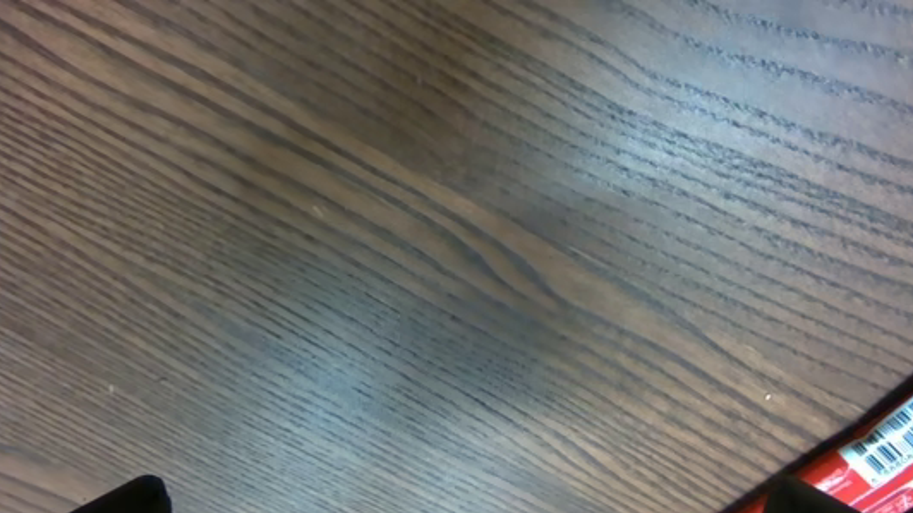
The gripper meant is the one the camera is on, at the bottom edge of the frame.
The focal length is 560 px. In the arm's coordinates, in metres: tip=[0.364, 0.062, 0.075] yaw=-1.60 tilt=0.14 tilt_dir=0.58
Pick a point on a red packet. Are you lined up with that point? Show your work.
Red packet: pixel (876, 462)
Spot straight below the gripper: (475, 330)
Gap right in the image ≈ 0.123 m
Gap up in the image ≈ -0.035 m
Image right, in the arm's axes = (cos(yaw), sin(yaw)) = (cos(-1.60), sin(-1.60)) = (-0.029, -1.000)
Image up, in the arm's axes = (-sin(yaw), cos(yaw)) = (1.000, -0.029)
Move = gap right * image right + gap up * image up = 0.123 * (-0.029, -1.000) + (-0.035) * (1.000, -0.029) = (-0.039, -0.122) m
Goal = tip + move = (0.364, 0.062) + (-0.039, -0.122) = (0.325, -0.060) m
Length of the move = sqrt((-0.039)^2 + (-0.122)^2) = 0.128 m
Lined up (within 0.02 m)? 0.128 >= 0.02, so no
